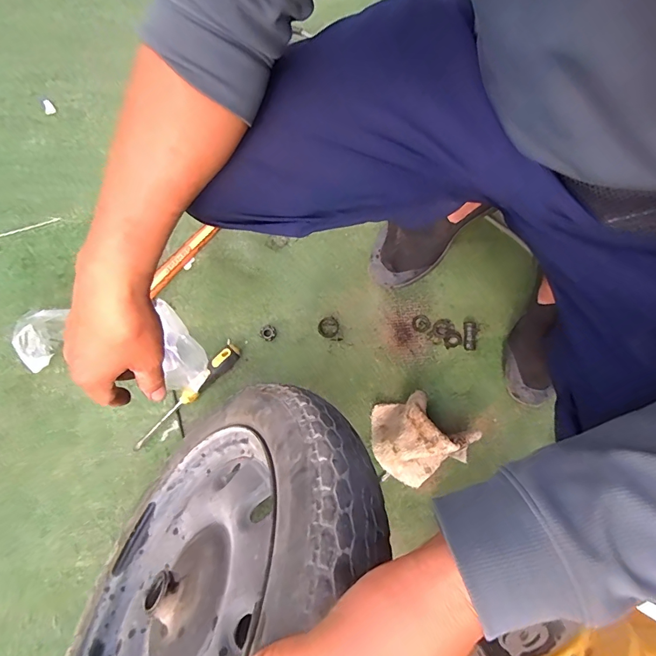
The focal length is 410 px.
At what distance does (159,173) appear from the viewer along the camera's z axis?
28.9 centimetres

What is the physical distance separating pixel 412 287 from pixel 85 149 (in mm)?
654

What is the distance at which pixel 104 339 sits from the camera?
32.5 cm

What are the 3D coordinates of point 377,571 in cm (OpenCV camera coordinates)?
(2.8, 13.6, 22.8)

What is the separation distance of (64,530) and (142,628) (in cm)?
25.9

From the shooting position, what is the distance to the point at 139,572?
1.595 ft

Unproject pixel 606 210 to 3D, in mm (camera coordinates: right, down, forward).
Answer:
(237, -99, 347)

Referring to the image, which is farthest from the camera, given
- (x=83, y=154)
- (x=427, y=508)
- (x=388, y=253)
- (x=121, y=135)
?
(x=83, y=154)

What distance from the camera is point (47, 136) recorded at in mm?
758

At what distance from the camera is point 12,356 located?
650 millimetres

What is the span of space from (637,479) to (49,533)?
71.0cm

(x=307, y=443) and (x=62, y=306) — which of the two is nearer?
(x=307, y=443)

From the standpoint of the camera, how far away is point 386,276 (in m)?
0.65

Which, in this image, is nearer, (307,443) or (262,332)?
(307,443)

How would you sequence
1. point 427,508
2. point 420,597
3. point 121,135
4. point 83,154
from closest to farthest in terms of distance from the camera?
point 420,597 → point 121,135 → point 427,508 → point 83,154

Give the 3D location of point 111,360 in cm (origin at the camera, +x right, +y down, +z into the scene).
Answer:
(-17.9, 2.6, 33.8)

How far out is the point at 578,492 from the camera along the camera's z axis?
0.22 m

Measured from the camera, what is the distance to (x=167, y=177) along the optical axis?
29.2 centimetres

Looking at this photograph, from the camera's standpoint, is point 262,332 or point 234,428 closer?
point 234,428

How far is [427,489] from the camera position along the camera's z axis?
59.9 cm

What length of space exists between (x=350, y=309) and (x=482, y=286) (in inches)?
8.66

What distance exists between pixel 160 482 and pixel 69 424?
0.22 metres

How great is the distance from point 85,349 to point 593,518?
366 millimetres
